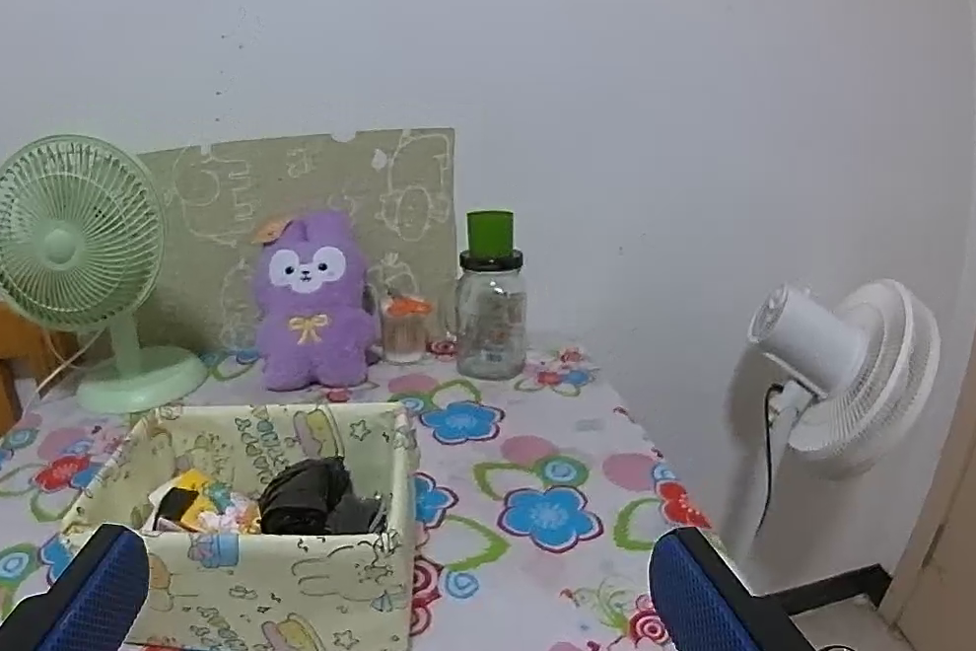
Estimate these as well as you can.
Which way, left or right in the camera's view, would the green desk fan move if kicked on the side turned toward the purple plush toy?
Left
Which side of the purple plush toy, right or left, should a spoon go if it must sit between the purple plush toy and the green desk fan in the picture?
Left
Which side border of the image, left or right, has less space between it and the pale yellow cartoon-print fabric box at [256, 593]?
Left
